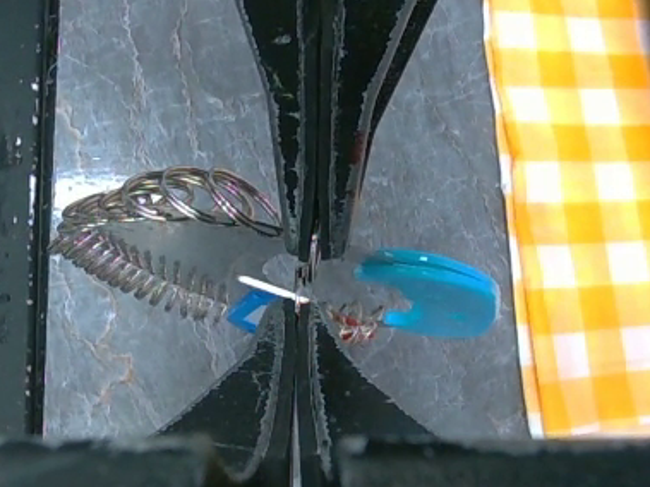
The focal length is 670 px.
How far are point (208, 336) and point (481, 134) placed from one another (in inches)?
7.88

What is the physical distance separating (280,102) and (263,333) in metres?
0.043

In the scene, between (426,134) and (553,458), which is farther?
(426,134)

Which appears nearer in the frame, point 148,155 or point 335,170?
point 335,170

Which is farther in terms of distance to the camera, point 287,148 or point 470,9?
point 470,9

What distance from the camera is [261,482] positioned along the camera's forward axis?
0.146ft

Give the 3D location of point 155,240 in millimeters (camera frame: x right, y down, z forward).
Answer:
(-40, -1, 158)

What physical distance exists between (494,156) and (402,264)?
26.1 centimetres

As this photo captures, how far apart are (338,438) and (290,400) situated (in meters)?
0.018

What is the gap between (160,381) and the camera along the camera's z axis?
13.27 inches

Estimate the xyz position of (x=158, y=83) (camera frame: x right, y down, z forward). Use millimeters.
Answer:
(-92, -88, 365)

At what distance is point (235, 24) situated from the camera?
0.383 metres

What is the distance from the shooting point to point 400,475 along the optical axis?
34 millimetres

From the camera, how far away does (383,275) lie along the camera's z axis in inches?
6.41

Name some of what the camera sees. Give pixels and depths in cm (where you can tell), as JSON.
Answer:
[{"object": "keyring", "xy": [184, 208]}, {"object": "blue key tag", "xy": [433, 299], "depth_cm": 17.7}]

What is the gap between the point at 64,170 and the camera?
345 mm

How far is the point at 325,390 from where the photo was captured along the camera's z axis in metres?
0.097

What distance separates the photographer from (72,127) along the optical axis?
350 mm
